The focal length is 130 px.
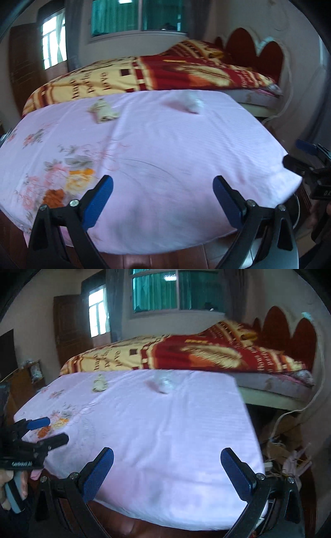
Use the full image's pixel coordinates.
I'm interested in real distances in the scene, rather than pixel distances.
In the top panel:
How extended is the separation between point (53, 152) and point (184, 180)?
12.27 inches

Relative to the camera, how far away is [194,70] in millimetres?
550

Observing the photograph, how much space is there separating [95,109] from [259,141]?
18.87 inches

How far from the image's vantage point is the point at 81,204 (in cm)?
6.7

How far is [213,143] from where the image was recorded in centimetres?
26.6

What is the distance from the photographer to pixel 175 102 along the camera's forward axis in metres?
0.424

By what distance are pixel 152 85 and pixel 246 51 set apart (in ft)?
4.125

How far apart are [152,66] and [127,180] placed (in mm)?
565

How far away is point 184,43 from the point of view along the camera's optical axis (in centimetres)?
129.7

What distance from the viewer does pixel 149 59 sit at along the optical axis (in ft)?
2.726

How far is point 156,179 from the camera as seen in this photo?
20.0cm

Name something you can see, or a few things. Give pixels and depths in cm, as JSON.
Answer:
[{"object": "blurred whitish wad", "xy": [192, 103], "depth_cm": 35.0}, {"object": "crumpled beige wrapper", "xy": [103, 112], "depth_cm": 32.3}, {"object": "pink flowered cloth", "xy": [156, 145], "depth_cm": 26.4}]

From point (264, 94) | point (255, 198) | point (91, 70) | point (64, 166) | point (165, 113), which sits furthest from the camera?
point (264, 94)

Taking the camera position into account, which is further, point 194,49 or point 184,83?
point 194,49

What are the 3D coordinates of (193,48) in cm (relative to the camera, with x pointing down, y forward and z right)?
(-110.1, 117.9, 37.8)

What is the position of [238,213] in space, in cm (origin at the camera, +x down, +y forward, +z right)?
(4.7, 6.2, 5.0)

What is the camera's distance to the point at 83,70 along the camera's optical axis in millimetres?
747

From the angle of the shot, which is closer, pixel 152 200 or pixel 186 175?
pixel 152 200
